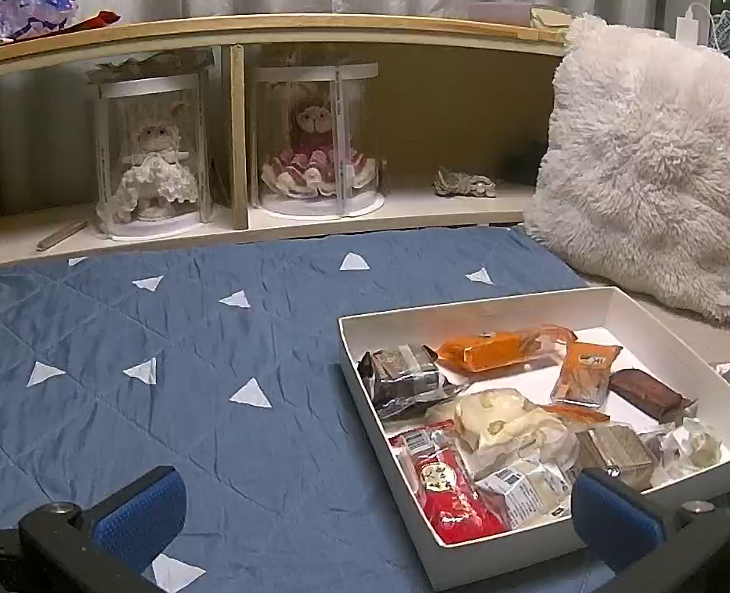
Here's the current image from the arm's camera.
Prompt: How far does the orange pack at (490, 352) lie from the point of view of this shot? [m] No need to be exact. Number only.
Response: 0.54

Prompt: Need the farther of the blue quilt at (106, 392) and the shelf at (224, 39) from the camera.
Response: shelf

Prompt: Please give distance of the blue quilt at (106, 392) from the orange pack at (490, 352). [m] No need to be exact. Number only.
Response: 0.36

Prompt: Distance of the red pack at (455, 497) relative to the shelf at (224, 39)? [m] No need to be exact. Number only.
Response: 0.59

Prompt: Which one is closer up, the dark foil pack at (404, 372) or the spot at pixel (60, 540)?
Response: spot at pixel (60, 540)

